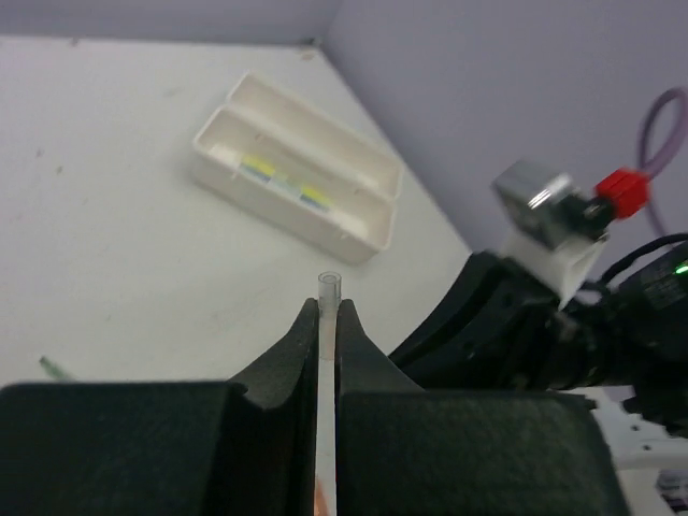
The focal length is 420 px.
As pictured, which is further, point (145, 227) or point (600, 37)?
point (600, 37)

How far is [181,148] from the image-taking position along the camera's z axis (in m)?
0.544

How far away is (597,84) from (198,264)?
0.584 metres

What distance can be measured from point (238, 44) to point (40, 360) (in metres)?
0.604

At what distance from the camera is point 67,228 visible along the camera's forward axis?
0.421 m

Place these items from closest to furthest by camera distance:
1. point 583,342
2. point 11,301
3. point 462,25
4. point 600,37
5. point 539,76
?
1. point 583,342
2. point 11,301
3. point 600,37
4. point 539,76
5. point 462,25

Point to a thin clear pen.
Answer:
(328, 295)

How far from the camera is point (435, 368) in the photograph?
232mm

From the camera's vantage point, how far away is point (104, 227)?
441 mm

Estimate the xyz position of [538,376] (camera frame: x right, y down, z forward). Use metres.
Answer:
(0.103, 0.064, 0.230)

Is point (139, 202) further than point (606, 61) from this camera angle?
No

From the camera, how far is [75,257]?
41.1cm

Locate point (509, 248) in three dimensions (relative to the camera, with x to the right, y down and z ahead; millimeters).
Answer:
(95, -8, 252)

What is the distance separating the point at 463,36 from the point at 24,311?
710mm

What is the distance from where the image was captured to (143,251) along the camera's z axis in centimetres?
44.9

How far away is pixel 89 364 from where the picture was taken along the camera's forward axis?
1.213 feet

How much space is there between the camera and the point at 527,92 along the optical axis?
25.39 inches

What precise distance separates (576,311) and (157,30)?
0.712 metres
